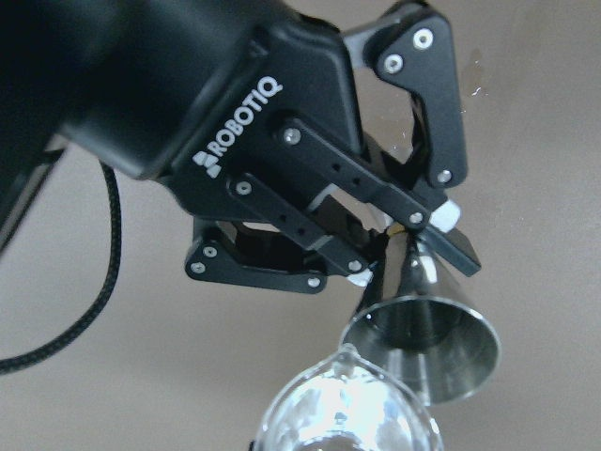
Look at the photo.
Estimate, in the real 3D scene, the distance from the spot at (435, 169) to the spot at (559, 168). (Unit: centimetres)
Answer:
27.9
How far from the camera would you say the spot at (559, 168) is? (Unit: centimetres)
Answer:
36.7
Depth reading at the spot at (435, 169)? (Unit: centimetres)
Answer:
14.9
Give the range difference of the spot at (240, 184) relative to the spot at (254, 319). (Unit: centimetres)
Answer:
-32.9
